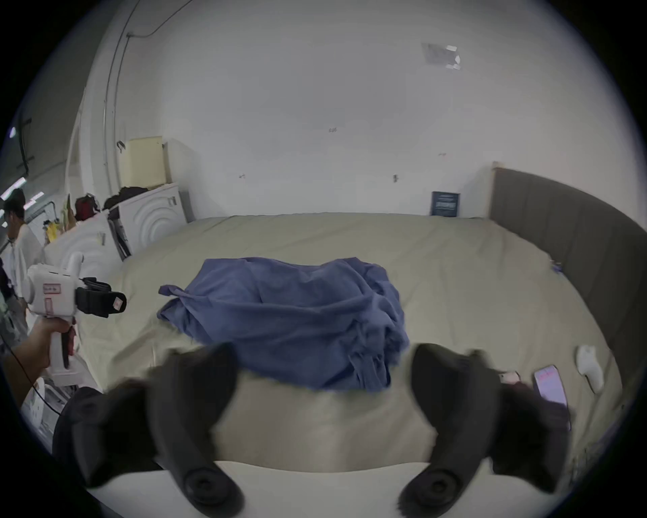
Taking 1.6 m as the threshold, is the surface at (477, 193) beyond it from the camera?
nope
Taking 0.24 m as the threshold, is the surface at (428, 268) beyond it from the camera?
yep
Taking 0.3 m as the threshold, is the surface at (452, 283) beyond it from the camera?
yep
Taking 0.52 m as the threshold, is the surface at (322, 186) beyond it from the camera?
yep
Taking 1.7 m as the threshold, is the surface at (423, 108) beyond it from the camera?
nope
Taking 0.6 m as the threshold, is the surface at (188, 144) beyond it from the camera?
yep
